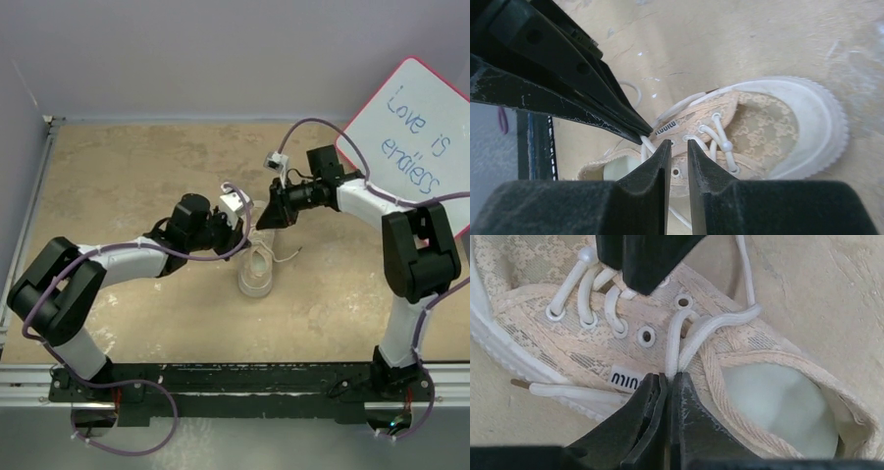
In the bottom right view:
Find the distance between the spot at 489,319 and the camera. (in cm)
16.8 cm or so.
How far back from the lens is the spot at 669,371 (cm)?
Looks like 14.5 cm.
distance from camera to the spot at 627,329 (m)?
Looks like 0.165 m.
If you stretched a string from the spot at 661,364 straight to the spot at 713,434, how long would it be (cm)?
7.8 cm or so.
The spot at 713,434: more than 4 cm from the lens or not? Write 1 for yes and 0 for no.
1
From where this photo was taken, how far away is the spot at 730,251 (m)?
About 0.245 m.
